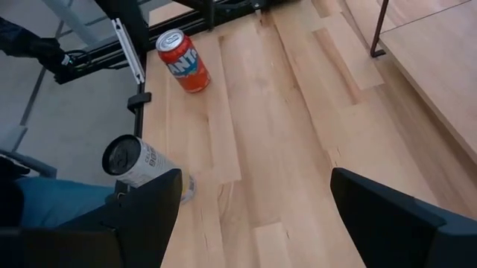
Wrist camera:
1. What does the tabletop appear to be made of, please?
It appears to be made of light-coloured wood.
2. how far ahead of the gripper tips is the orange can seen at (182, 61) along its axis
around 361mm
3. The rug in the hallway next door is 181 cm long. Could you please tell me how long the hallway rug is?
181 cm
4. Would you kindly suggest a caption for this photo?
A gripper's view of a tabletop with drinks containers near the edge.
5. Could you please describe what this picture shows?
A view from above between two dark gripper jaws shows a wooden tabletop with a red can and a pale cylindrical container near its edge, and a grey floor beyond.
